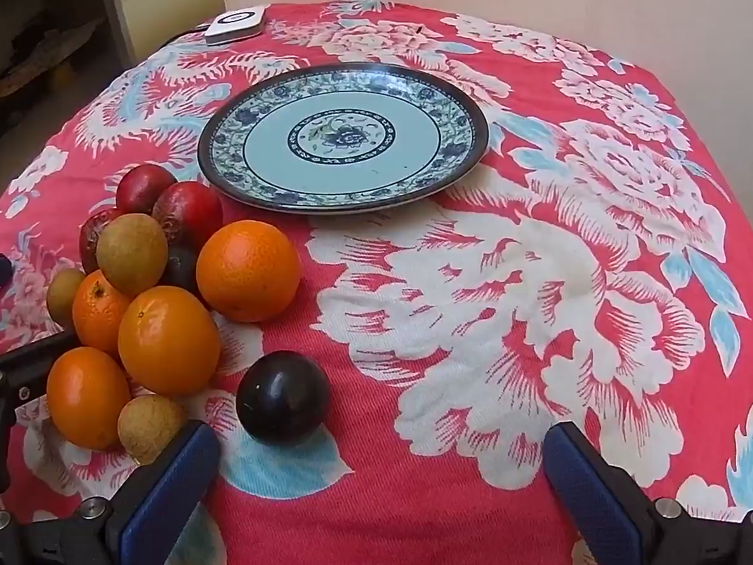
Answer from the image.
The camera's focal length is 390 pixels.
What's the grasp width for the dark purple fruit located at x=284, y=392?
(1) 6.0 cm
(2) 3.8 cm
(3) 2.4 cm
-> 3
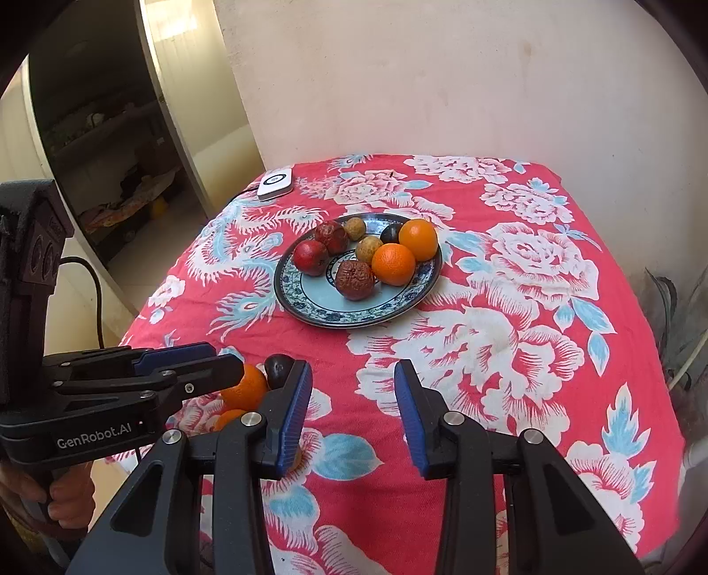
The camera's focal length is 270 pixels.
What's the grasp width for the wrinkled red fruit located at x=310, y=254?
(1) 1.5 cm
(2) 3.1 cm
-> 2
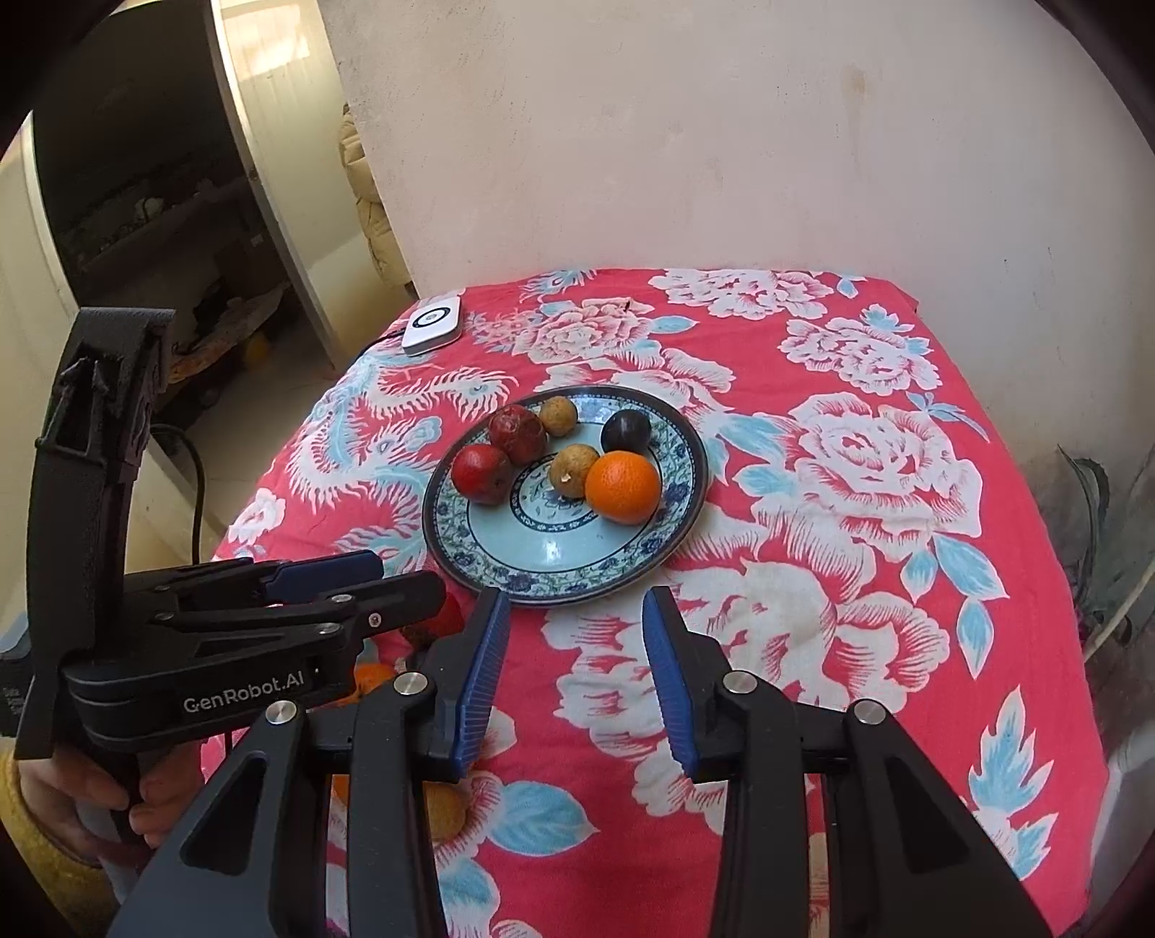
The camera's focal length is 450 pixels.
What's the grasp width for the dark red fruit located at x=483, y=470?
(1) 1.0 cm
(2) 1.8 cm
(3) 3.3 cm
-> 3
